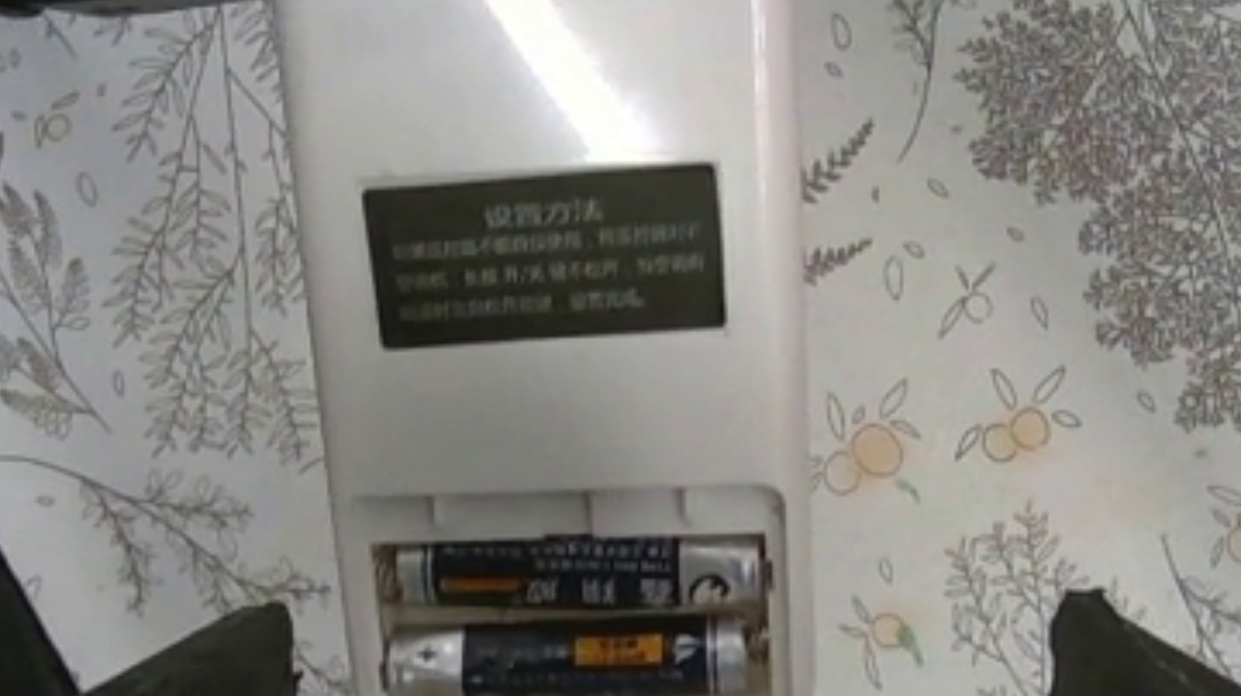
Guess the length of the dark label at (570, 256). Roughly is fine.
4 centimeters.

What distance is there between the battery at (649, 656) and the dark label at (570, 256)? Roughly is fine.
5 centimeters.

